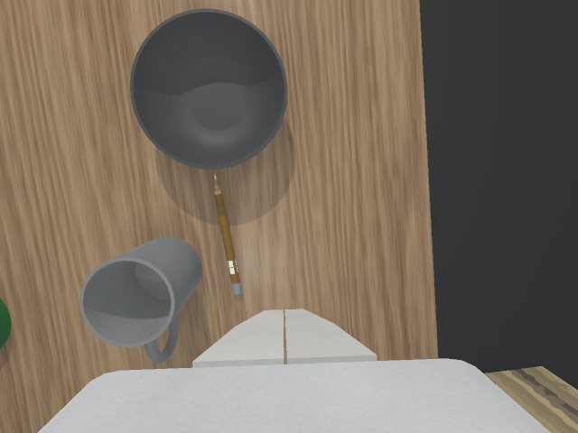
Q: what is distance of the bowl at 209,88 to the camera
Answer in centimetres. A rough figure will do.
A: about 35 cm
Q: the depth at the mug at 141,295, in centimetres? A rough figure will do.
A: about 35 cm
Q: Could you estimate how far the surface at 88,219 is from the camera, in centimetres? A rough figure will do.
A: about 36 cm
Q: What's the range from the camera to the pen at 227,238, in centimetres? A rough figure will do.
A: about 36 cm
